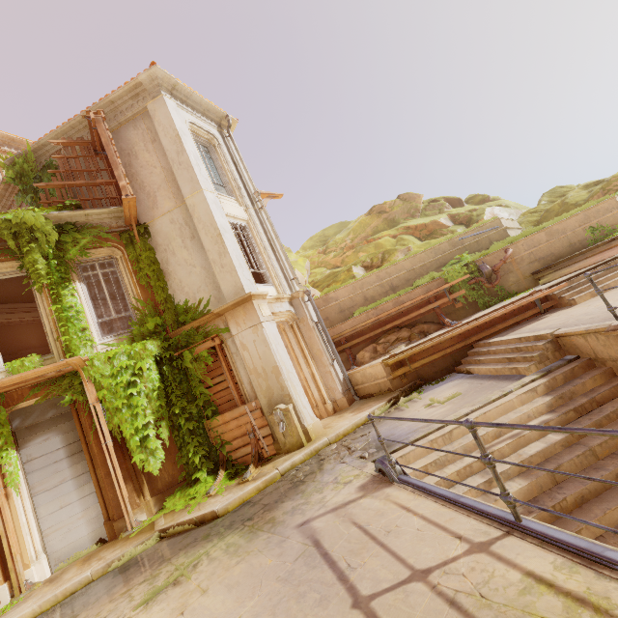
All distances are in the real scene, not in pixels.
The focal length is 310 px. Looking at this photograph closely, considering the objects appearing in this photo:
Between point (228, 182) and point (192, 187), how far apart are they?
2536mm

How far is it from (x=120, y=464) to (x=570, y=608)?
933 cm

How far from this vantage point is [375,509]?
4.17 metres

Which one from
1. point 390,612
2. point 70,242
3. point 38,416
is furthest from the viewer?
point 70,242

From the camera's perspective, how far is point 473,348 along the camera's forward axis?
997cm

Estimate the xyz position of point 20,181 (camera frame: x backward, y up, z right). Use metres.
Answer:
(-11.12, 4.61, -10.38)

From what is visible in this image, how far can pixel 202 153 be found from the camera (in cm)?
1200

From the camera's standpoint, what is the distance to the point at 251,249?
37.7ft

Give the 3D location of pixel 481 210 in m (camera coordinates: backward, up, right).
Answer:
(-21.91, 6.95, 12.22)

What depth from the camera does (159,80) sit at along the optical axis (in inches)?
413

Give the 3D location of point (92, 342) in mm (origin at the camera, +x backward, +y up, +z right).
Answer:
(-8797, -948, -6172)

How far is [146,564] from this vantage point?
18.9 ft

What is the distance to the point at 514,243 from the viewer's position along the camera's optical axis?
12438 mm

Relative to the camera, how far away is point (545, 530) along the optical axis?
2604 millimetres

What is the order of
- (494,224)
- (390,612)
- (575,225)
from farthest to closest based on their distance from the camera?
(494,224)
(575,225)
(390,612)

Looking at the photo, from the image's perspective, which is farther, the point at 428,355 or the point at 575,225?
the point at 575,225

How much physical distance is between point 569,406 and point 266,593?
5763mm

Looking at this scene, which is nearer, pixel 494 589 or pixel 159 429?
pixel 494 589

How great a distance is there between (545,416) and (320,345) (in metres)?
6.91

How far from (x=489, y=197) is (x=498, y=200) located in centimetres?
78

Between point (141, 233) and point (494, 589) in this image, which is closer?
point (494, 589)

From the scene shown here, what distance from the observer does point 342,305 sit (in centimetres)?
1426

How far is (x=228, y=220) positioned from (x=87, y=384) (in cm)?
634
